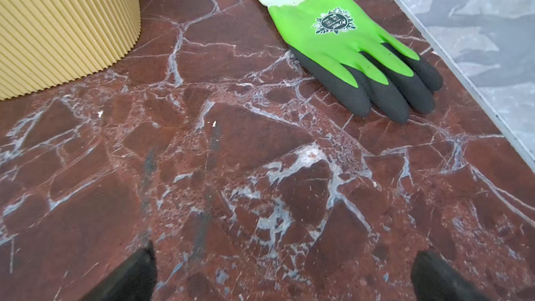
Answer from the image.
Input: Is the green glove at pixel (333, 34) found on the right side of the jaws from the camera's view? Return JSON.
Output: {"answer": true}
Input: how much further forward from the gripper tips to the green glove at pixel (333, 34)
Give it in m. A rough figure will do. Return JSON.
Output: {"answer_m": 0.21}
